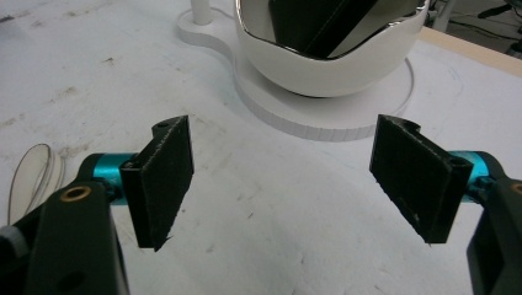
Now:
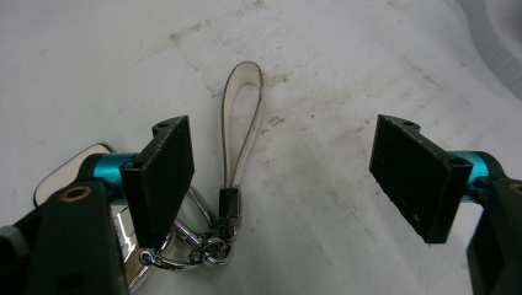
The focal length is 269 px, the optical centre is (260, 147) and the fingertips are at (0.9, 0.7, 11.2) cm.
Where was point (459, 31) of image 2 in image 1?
[226, 79]
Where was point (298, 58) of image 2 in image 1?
[99, 128]
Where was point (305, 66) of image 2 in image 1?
[104, 133]
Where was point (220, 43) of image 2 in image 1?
[32, 131]
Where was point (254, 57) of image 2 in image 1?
[61, 136]
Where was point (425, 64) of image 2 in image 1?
[198, 109]
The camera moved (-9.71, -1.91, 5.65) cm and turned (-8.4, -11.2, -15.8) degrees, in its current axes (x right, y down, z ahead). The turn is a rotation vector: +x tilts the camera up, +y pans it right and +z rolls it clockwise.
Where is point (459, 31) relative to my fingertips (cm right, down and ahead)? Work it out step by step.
In image 1: (226, 79)
Lens distortion: small
With the camera's turn undone = (226, 79) rotated by (8.4, 11.2, 15.8) degrees = (304, 36)
Disparity in x = 304 - 459 = -155 px
Pixels from centre = 304 - 260 = 44 px
Depth = (focal length * move right - pixels from centre * move ahead) / disparity = (269 * (-9.71) - 44 * 5.65) / (-155) = (-2611.99 - 248.6) / (-155) = -2860.59 / (-155) = 18.5 cm
Right of the camera: about 13.9 cm
Down from the camera: about -8.1 cm
Offset = (right, down, depth) - fingertips = (13.9, -8.1, 18.5) - (0.9, 0.7, 11.2) = (13.0, -8.8, 7.3) cm
Is that point where the fingertips would close? no
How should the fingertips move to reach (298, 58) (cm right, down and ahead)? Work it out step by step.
In image 1: (99, 128)
Lens distortion: small
With the camera's turn undone = (99, 128) rotated by (8.4, 11.2, 15.8) degrees = (175, 57)
Disparity in x = 175 - 298 = -123 px
Pixels from centre = 175 - 260 = -85 px
Depth = (focal length * move right - pixels from centre * move ahead) / disparity = (269 * (-9.71) - (-85) * 5.65) / (-123) = (-2611.99 - (-480.25)) / (-123) = -2131.74 / (-123) = 17.3 cm
Right of the camera = (x - centre x) * depth / focal length = (298 - 260) * 17.3 / 269 = 2.4 cm
Down from the camera = (y - centre y) * depth / focal length = (58 - 147) * 17.3 / 269 = -5.7 cm
Offset = (right, down, depth) - fingertips = (2.4, -5.7, 17.3) - (0.9, 0.7, 11.2) = (1.5, -6.4, 6.1) cm
Is that point where the fingertips would close? no
